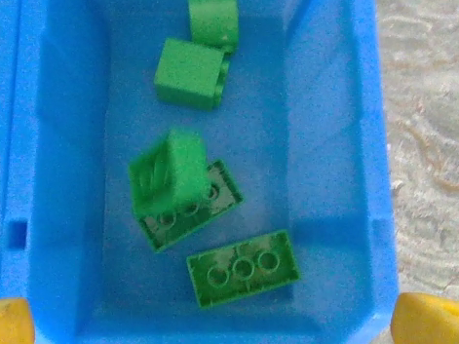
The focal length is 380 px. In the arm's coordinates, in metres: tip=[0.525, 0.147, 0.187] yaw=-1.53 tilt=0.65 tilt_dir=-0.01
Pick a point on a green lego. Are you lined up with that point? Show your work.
Green lego: pixel (228, 273)
Where the gripper would land if lowered straight down: (204, 277)
Error right in the picture ≈ 0.015 m
Error up in the picture ≈ 0.002 m
Picture right, in the arm's axes = (cos(yaw), sin(yaw)) = (cos(-1.53), sin(-1.53)) = (0.041, -0.999)
Picture up, in the arm's axes = (-sin(yaw), cos(yaw)) = (0.999, 0.041)
Move = error right × picture right + error up × picture up = 0.015 × (0.041, -0.999) + 0.002 × (0.999, 0.041) = (0.003, -0.015) m
Target = tip + move = (0.525, 0.147) + (0.003, -0.015) = (0.528, 0.132) m
Length of the move = √(0.003² + (-0.015)²) = 0.015 m
Lined up (within 0.02 m)? 0.015 < 0.02, so yes
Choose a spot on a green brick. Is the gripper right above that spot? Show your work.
Green brick: pixel (165, 229)
Where the gripper would land if lowered straight down: (204, 277)
Error right in the picture ≈ -0.024 m
Error up in the picture ≈ 0.030 m
Picture right, in the arm's axes = (cos(yaw), sin(yaw)) = (cos(-1.53), sin(-1.53)) = (0.041, -0.999)
Picture up, in the arm's axes = (-sin(yaw), cos(yaw)) = (0.999, 0.041)
Move = error right × picture right + error up × picture up = -0.024 × (0.041, -0.999) + 0.030 × (0.999, 0.041) = (0.029, 0.025) m
Target = tip + move = (0.525, 0.147) + (0.029, 0.025) = (0.554, 0.172) m
Length of the move = √(0.029² + 0.025²) = 0.038 m
Lined up (within 0.02 m)? 0.038 ≥ 0.02, so no
